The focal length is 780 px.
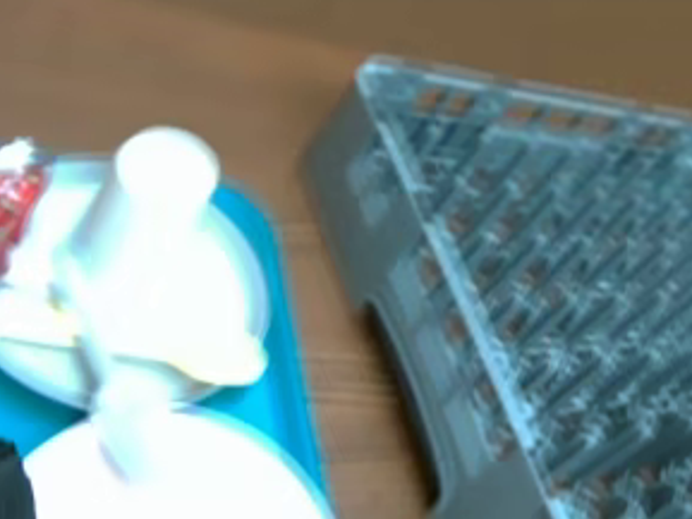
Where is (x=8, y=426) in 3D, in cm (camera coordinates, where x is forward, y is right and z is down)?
(42.4, -17.5, 8.6)

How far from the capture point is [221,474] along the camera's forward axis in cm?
45.0

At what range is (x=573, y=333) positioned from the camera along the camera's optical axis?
59.9 cm

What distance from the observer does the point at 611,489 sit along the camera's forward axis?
1.832ft

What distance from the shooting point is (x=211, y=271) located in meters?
0.53

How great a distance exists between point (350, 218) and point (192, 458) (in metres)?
0.22

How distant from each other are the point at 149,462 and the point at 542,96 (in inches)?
18.53

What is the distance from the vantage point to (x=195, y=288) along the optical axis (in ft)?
1.70

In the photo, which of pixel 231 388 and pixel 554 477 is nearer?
pixel 554 477

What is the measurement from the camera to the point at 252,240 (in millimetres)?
560

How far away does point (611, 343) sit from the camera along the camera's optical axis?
622 millimetres

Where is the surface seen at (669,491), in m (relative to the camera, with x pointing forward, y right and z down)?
(0.587, 0.246, 0.176)

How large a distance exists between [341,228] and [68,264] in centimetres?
20.6

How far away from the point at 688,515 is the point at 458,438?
0.20 metres

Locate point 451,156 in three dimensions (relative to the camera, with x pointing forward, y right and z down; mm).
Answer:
(693, 96, -93)

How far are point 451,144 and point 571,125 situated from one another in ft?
0.44

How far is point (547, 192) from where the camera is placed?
688 mm

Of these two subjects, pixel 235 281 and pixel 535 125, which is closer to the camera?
pixel 235 281

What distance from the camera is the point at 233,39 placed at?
721 mm

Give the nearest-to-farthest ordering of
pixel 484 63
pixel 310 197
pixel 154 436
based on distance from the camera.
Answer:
pixel 154 436, pixel 310 197, pixel 484 63

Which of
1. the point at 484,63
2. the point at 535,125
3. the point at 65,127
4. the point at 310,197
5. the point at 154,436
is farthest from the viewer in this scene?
the point at 484,63

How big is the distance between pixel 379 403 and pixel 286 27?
41.4 cm
